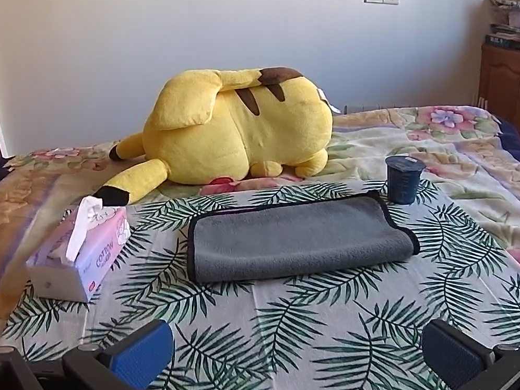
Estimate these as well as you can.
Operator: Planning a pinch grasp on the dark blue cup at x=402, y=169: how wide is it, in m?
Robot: I'd estimate 0.052 m.
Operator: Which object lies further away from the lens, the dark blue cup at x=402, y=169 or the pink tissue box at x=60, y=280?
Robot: The dark blue cup sits farther back.
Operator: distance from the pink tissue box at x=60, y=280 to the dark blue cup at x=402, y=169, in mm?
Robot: Just about 509 mm.
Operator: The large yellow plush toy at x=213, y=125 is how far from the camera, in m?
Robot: 0.686 m from the camera.
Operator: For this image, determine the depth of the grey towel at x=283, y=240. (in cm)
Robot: It's roughly 50.9 cm from the lens.
